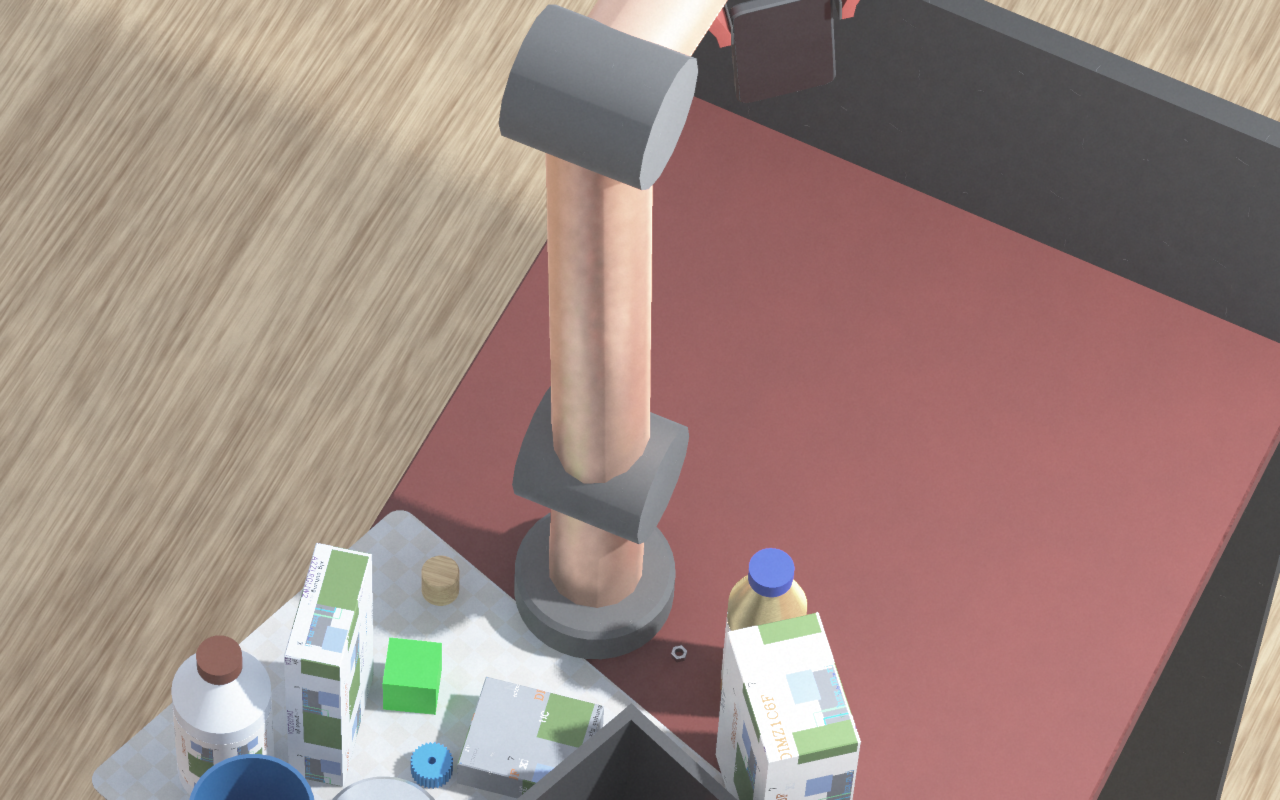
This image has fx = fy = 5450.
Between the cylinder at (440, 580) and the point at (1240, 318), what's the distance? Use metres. Roughly 0.61 m.
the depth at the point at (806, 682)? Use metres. Roughly 3.53 m.
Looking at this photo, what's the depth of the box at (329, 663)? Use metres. Roughly 3.53 m.
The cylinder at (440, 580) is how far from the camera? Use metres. Roughly 3.72 m.
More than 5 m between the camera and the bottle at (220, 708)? No.
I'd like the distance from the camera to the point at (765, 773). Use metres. Roughly 3.52 m.
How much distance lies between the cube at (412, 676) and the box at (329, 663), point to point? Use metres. Roughly 0.15 m.
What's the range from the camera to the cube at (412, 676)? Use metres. Roughly 3.67 m.
